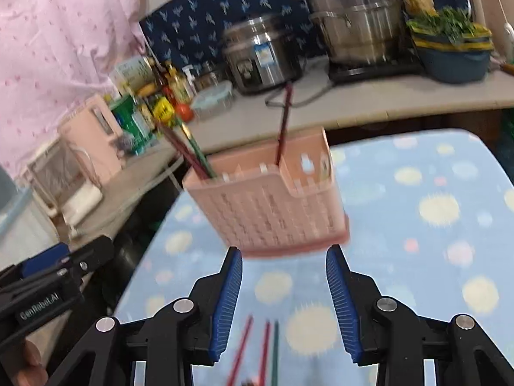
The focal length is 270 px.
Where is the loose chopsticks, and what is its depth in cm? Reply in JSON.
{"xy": [263, 365], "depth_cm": 25.5}
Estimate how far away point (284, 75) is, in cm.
84.7
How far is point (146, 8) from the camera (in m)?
1.013
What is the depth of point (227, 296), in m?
0.089
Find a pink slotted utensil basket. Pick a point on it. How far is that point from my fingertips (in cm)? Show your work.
Where the fingertips would meet: at (285, 262), depth ≈ 12.9 cm
Pink slotted utensil basket: at (269, 209), depth ≈ 32.2 cm
Ahead = object depth - fingertip depth = 32.2 - 12.9 = 19.3 cm
Right of the fingertips ≈ -1.8 cm
Down from the fingertips ≈ -1.1 cm
Total distance = √(ahead² + right² + down²) = √(19.3² + (-1.8)² + (-1.1)²) = 19.4 cm
